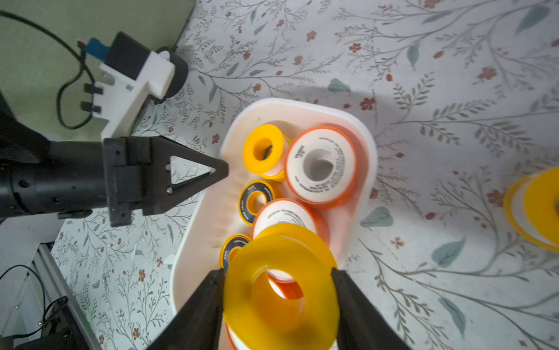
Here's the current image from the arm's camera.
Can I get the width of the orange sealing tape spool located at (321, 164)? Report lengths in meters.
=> Best guess: 0.069m.
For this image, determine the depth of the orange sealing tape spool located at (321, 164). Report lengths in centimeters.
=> About 20.2cm.
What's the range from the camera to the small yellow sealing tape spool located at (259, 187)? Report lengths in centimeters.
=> About 23.8cm from the camera.
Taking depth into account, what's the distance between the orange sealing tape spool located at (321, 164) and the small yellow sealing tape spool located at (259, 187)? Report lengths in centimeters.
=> Approximately 8.0cm.
